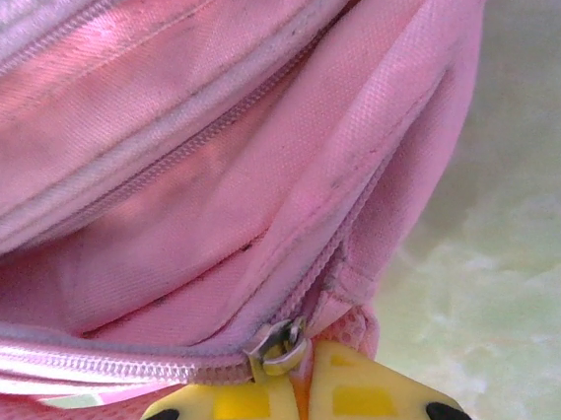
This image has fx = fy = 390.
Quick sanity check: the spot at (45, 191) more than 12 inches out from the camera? No.
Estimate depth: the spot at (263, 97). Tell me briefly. The camera sees the spot at (263, 97) at a depth of 5.1 inches.
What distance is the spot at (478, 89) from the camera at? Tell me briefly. In this image, the depth of the spot at (478, 89) is roughly 6.0 inches.
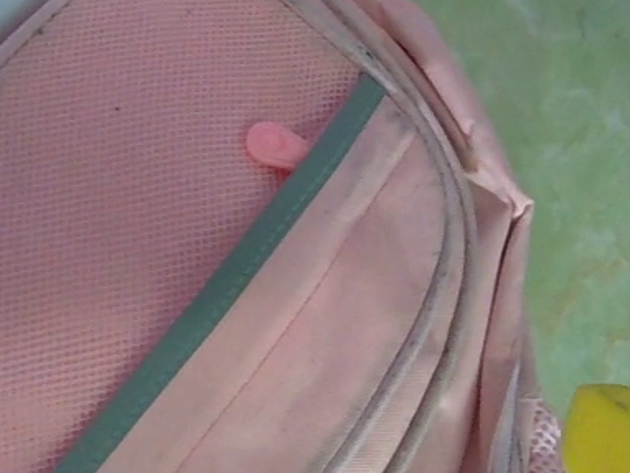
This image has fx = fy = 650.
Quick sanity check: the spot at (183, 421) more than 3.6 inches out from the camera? Yes.
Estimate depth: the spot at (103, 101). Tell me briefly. The camera sees the spot at (103, 101) at a depth of 7.3 inches.
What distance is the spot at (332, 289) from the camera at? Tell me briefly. In this image, the depth of the spot at (332, 289) is roughly 7.8 inches.
